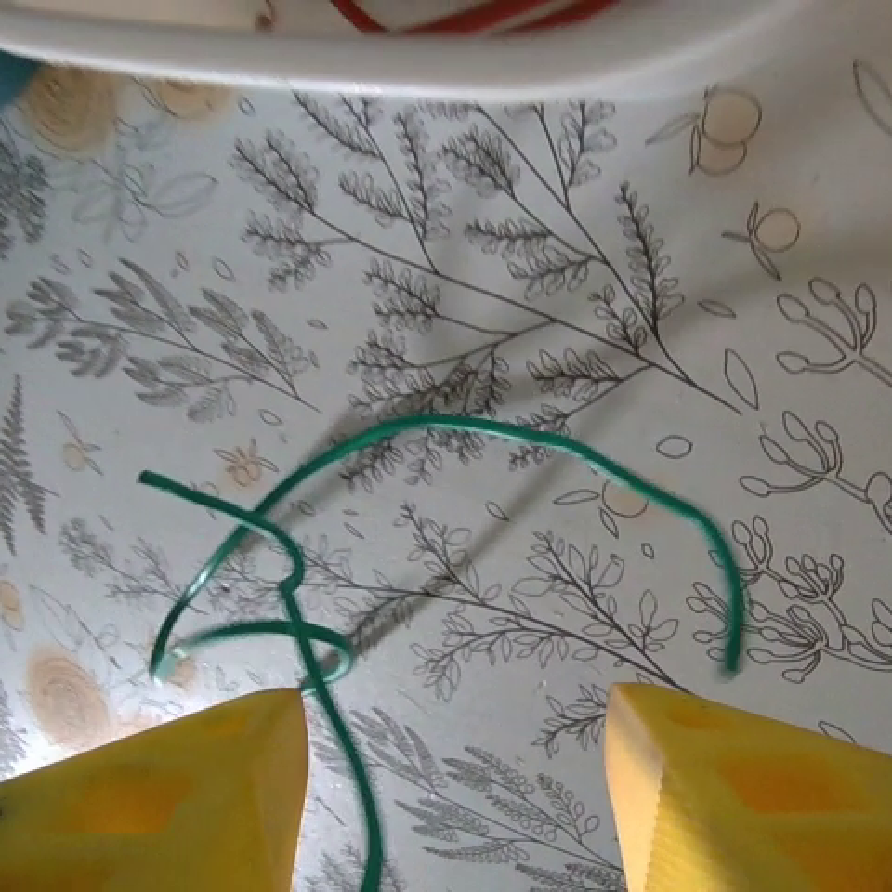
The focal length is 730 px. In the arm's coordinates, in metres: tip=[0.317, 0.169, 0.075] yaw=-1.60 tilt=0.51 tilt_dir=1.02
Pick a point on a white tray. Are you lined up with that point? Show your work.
White tray: at (164, 38)
Spot straight below the gripper: (587, 565)
Gap right in the picture ≈ -0.038 m
Gap up in the picture ≈ 0.086 m
Picture right, in the arm's axes = (cos(yaw), sin(yaw)) = (cos(-1.60), sin(-1.60)) = (-0.029, -1.000)
Picture up, in the arm's axes = (-sin(yaw), cos(yaw)) = (1.000, -0.029)
Move = gap right · picture right + gap up · picture up = -0.038 · (-0.029, -1.000) + 0.086 · (1.000, -0.029) = (0.087, 0.036) m
New position = tip + move = (0.317, 0.169) + (0.087, 0.036) = (0.404, 0.205) m
Distance to move = √(0.087² + 0.036²) = 0.094 m
Lined up (within 0.02 m)? 0.094 ≥ 0.02, so no
